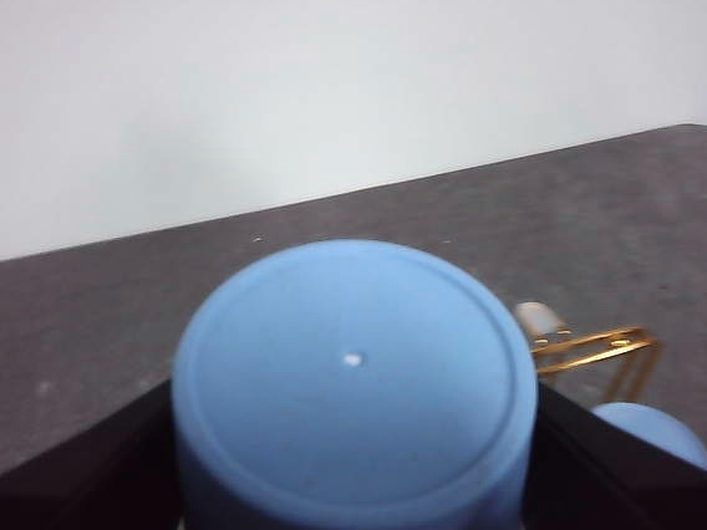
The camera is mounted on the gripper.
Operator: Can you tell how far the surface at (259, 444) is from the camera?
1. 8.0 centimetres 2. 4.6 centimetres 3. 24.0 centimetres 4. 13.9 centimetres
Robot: 1
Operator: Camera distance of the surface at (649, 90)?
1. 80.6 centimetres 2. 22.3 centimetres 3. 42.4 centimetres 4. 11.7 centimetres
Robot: 1
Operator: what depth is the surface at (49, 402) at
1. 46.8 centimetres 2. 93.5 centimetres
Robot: 1
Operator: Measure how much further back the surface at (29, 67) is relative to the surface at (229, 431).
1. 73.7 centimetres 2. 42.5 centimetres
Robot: 2
